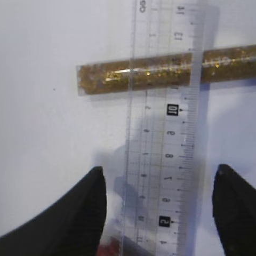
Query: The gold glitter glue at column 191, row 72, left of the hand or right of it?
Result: Looks like right.
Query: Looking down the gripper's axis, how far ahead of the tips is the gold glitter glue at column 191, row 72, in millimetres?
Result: 9 millimetres ahead.
